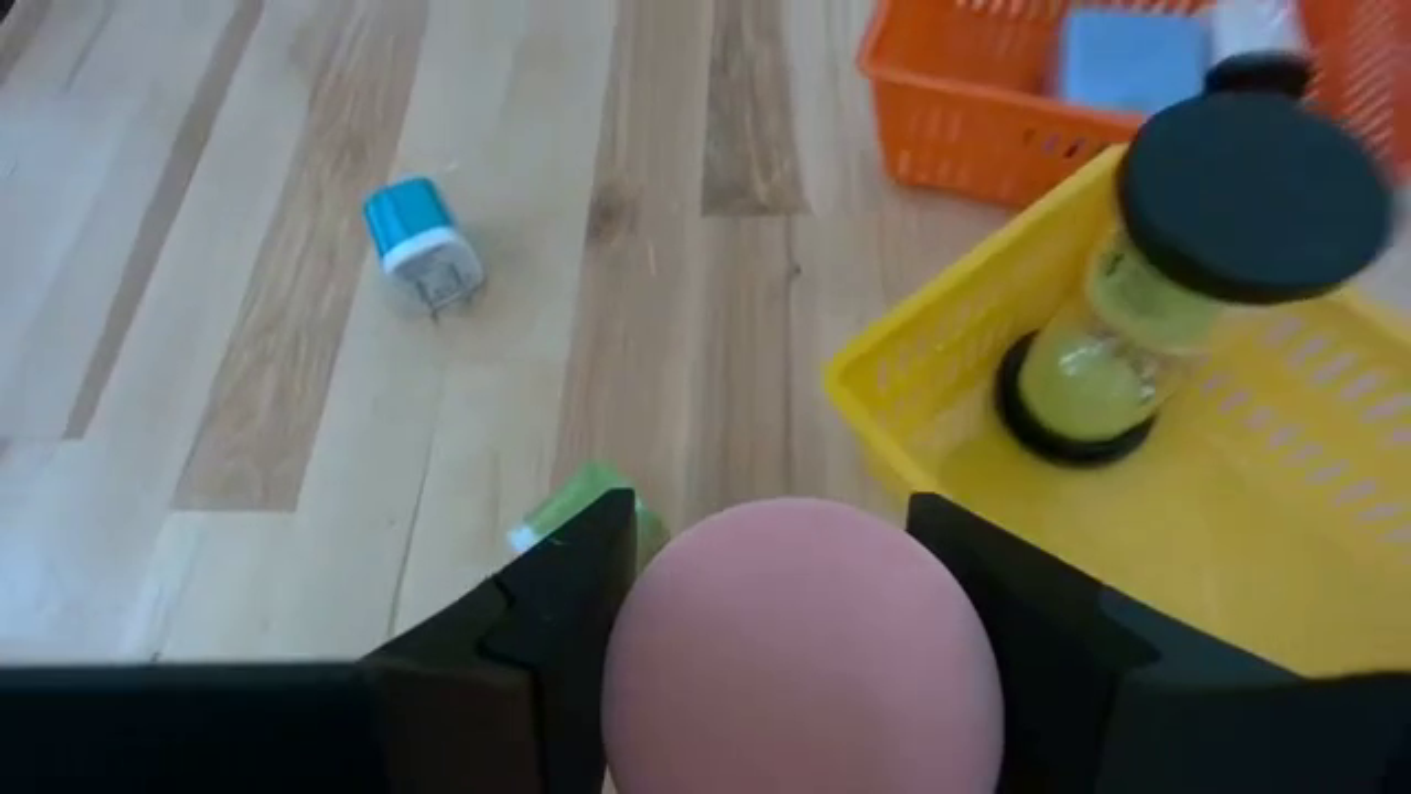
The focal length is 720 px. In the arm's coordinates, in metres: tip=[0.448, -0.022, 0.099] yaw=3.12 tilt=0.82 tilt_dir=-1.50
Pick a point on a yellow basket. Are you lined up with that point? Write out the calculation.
Yellow basket: pixel (1242, 526)
Spot straight below the gripper: (777, 525)
Offset right in the picture: about 0.132 m
Offset up in the picture: about 0.027 m
Picture right, in the arm's axes = (cos(yaw), sin(yaw)) = (cos(3.12), sin(3.12)) = (-1.000, 0.022)
Picture up, in the arm's axes = (-sin(yaw), cos(yaw)) = (-0.022, -1.000)
Move = offset right * picture right + offset up * picture up = 0.132 * (-1.000, 0.022) + 0.027 * (-0.022, -1.000) = (-0.133, -0.024) m
New position = tip + move = (0.448, -0.022) + (-0.133, -0.024) = (0.315, -0.046) m
Distance to move = sqrt((-0.133)^2 + (-0.024)^2) = 0.135 m
Lined up (within 0.02 m)? 0.135 >= 0.02, so no
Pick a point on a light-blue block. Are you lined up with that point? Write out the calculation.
Light-blue block: pixel (1129, 51)
Spot straight below the gripper: (777, 525)
Offset right in the picture: about 0.125 m
Offset up in the picture: about 0.182 m
Picture right, in the arm's axes = (cos(yaw), sin(yaw)) = (cos(3.12), sin(3.12)) = (-1.000, 0.022)
Picture up, in the arm's axes = (-sin(yaw), cos(yaw)) = (-0.022, -1.000)
Move = offset right * picture right + offset up * picture up = 0.125 * (-1.000, 0.022) + 0.182 * (-0.022, -1.000) = (-0.129, -0.179) m
New position = tip + move = (0.448, -0.022) + (-0.129, -0.179) = (0.319, -0.201) m
Distance to move = sqrt((-0.129)^2 + (-0.179)^2) = 0.221 m
Lined up (within 0.02 m)? 0.221 >= 0.02, so no
